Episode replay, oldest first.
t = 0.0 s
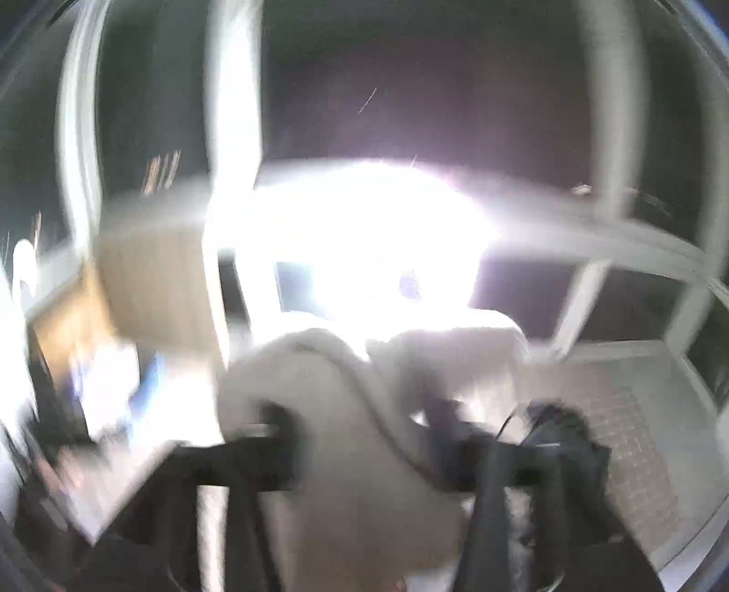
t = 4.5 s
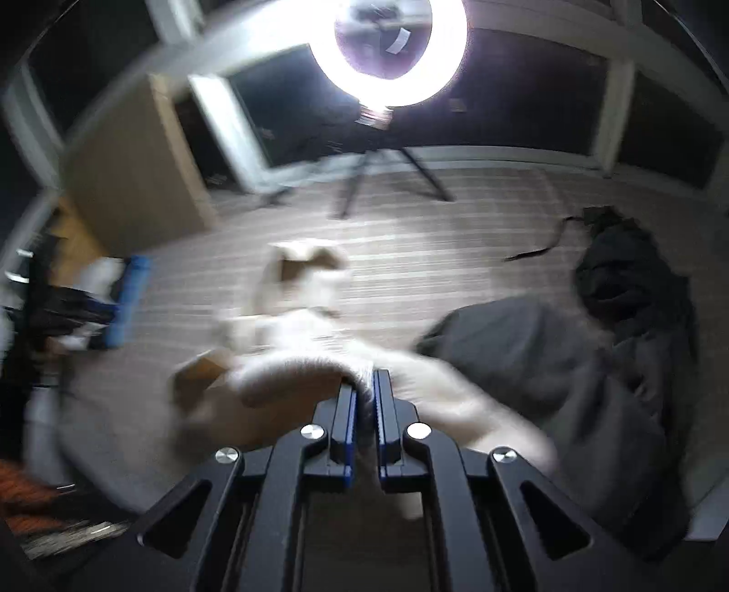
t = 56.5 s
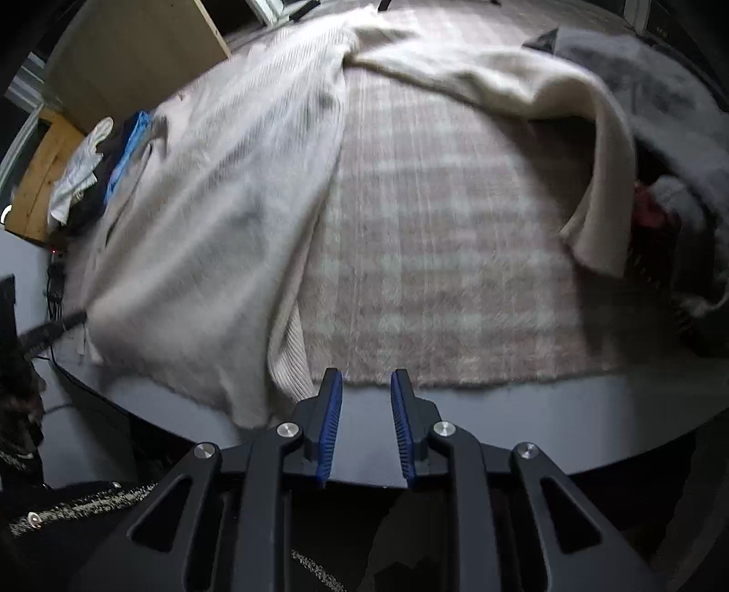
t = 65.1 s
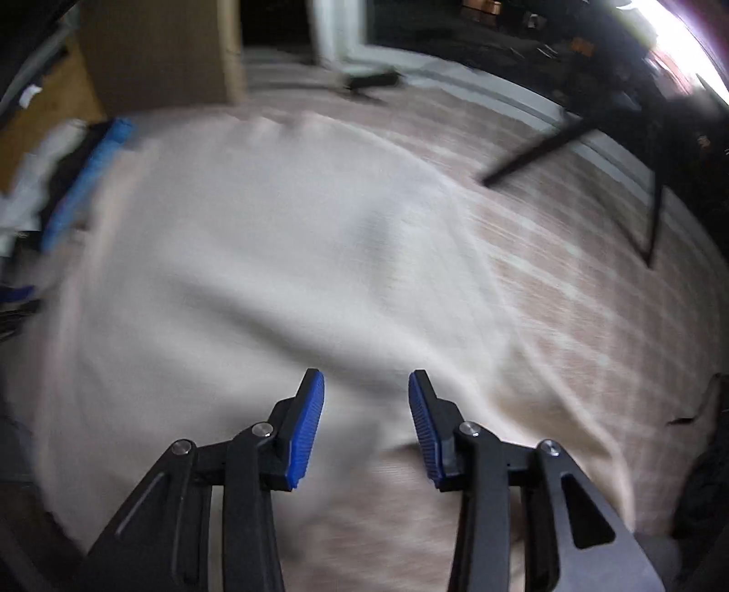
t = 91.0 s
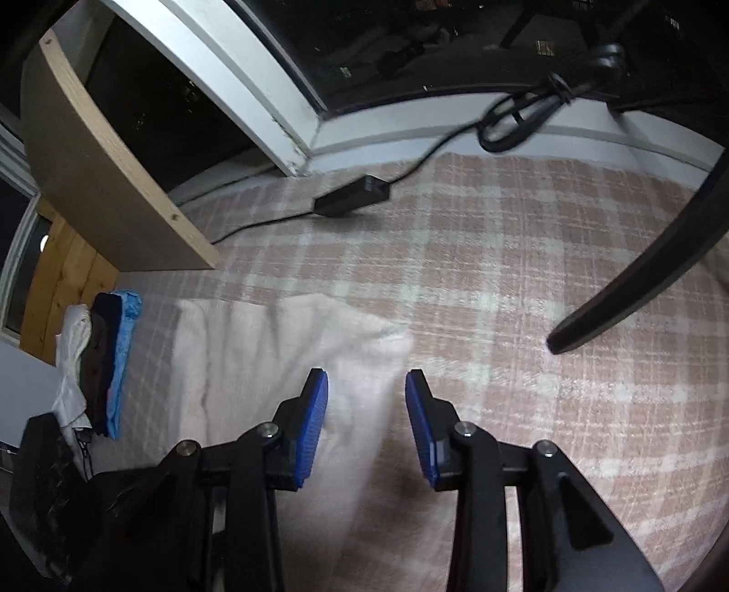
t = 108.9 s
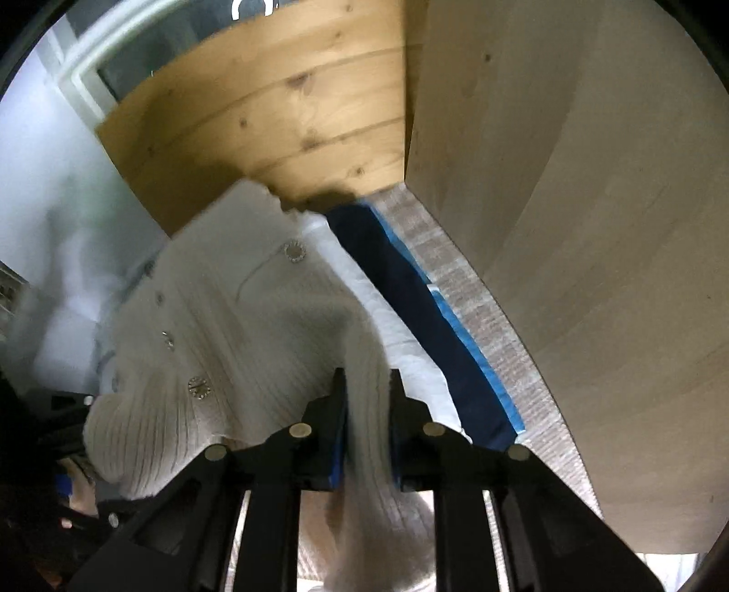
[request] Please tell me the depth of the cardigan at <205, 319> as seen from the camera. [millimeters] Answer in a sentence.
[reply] The image puts the cardigan at <205, 319> at a depth of 144mm.
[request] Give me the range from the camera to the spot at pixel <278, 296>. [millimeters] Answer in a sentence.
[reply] The camera sees the spot at pixel <278, 296> at a depth of 139mm.
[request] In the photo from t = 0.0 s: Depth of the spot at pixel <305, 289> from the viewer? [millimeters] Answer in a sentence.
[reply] The camera is separated from the spot at pixel <305, 289> by 683mm.
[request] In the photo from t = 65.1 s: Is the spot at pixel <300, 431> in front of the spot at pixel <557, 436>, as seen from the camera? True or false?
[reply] True
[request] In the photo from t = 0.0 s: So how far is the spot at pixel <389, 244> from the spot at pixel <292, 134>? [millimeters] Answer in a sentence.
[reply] The distance of the spot at pixel <389, 244> from the spot at pixel <292, 134> is about 332mm.
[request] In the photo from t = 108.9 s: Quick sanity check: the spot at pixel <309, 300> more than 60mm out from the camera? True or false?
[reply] True
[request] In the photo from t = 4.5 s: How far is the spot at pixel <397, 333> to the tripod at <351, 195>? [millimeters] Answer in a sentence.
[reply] Going straight from the spot at pixel <397, 333> to the tripod at <351, 195> covers 317mm.
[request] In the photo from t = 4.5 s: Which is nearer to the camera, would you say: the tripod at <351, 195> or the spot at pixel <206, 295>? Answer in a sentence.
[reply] Looking at the tripod at <351, 195> and the spot at pixel <206, 295>, the camera sits closer to the spot at pixel <206, 295>.
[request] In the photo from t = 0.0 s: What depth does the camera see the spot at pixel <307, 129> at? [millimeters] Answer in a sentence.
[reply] The spot at pixel <307, 129> has a depth from the camera of 516mm.
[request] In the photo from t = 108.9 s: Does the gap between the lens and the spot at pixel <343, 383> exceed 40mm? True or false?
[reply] True
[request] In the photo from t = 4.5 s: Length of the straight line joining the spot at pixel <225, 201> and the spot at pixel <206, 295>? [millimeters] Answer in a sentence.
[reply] As the crow flies, the spot at pixel <225, 201> to the spot at pixel <206, 295> is 318mm.
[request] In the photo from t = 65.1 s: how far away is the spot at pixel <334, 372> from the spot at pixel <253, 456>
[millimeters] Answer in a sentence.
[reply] The straight-line distance between the spot at pixel <253, 456> and the spot at pixel <334, 372> is 94mm.
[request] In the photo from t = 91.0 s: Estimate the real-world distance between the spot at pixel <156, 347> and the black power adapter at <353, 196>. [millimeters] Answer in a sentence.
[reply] In the real scene, the spot at pixel <156, 347> and the black power adapter at <353, 196> are separated by 329mm, point to point.
